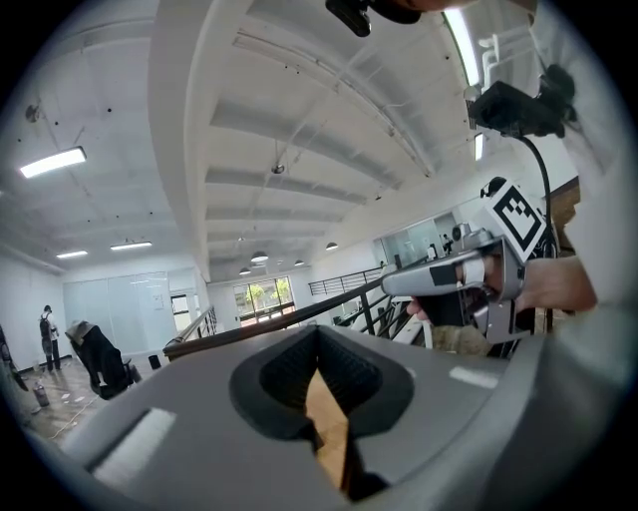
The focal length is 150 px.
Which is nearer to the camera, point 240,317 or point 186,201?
point 186,201

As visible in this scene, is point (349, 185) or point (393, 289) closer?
point (393, 289)

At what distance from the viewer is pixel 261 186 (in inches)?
123.14

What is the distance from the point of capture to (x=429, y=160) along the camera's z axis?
3.129 meters

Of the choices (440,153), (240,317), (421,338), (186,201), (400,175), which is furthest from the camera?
(240,317)

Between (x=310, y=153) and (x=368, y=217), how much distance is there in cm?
352.2

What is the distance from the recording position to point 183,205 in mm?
1106

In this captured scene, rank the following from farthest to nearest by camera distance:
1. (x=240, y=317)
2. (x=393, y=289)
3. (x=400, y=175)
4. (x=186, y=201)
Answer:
(x=240, y=317)
(x=400, y=175)
(x=186, y=201)
(x=393, y=289)

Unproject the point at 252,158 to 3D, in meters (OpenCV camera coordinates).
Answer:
(-1.243, -1.864, 2.467)

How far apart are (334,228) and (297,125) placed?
4.745m

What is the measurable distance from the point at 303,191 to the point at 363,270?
384.9 cm

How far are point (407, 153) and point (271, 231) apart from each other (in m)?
5.022

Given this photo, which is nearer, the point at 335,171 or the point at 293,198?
the point at 335,171

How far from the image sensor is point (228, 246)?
18.112 feet

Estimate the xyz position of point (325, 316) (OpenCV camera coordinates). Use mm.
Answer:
(394, 3051, 7086)

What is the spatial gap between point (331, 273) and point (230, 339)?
6185 millimetres

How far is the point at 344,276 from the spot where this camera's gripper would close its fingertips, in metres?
6.371

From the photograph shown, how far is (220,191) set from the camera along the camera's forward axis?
9.867ft

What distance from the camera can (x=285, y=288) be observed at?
22.258 ft

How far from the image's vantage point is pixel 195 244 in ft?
6.566

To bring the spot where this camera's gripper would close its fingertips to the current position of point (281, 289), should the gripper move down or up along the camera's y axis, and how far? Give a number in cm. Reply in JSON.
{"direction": "down", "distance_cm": 155.8}

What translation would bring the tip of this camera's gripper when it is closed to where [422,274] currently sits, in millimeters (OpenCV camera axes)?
(101, -33, 28)

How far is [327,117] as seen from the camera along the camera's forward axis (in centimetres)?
189.3

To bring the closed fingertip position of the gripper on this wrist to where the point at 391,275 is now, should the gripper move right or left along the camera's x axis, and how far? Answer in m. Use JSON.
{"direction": "right", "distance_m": 0.080}

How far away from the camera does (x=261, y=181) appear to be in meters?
3.103

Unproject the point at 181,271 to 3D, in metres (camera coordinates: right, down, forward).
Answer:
(-4.573, 0.571, 4.047)

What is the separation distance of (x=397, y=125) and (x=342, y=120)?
93.5 centimetres
